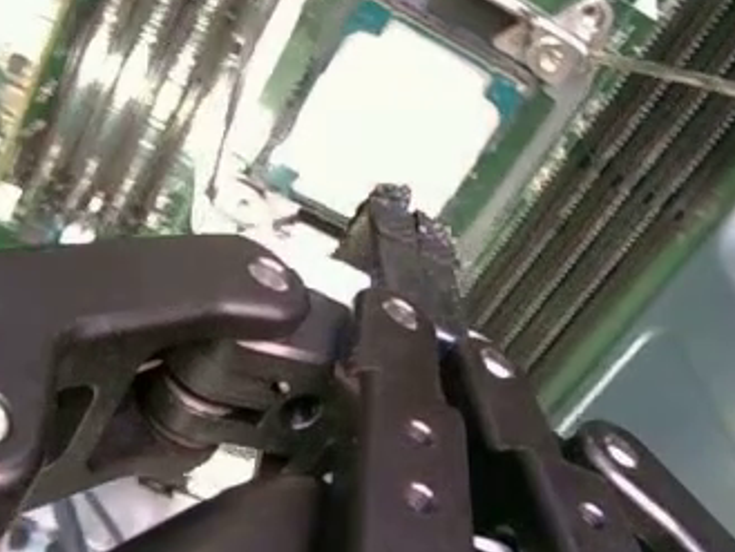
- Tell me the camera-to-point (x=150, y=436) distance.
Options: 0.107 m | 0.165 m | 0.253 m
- 0.107 m
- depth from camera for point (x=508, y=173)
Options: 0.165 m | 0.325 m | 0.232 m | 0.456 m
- 0.232 m
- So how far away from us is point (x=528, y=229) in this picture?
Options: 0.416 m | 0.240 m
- 0.240 m
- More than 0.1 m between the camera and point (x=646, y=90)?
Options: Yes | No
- Yes
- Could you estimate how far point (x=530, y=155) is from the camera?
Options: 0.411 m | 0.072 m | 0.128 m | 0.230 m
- 0.230 m
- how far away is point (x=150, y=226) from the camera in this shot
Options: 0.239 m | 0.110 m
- 0.239 m
